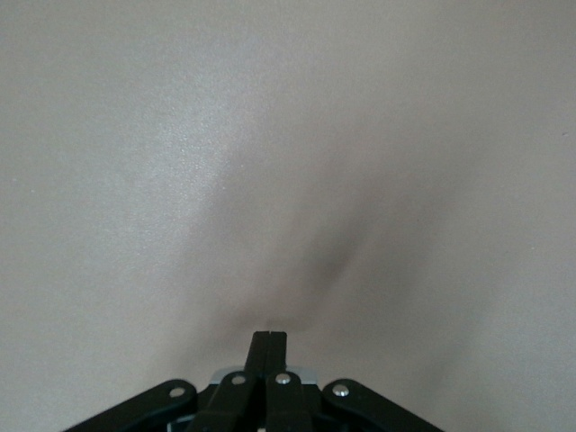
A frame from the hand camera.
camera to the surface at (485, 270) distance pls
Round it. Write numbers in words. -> Nineteen centimetres
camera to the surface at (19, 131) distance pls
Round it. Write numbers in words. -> Seventeen centimetres
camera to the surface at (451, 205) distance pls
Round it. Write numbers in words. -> Nineteen centimetres
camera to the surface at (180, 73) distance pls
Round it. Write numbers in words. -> Seventeen centimetres
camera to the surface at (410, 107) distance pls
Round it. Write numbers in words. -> Eighteen centimetres
